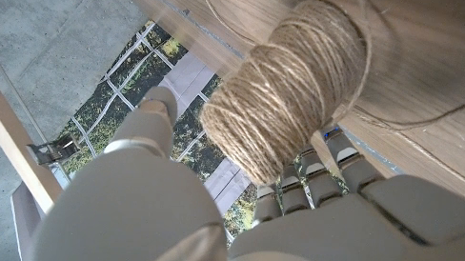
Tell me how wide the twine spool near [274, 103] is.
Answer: 0.063 m
